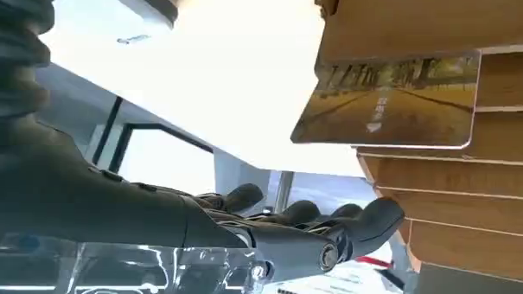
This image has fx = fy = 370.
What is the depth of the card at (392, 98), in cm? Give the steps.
Physical size ≈ 5.2 cm
Edges: (311, 97), (475, 101)
Size in the image = sqrt((475 - 311)^2 + (101 - 97)^2) = 164 px
Depth = focal length * physical size / size in the image = 370 * 5.2 / 164 = 11.7 cm
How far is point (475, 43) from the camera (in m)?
0.11
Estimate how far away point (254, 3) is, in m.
0.25
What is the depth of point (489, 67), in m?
0.13
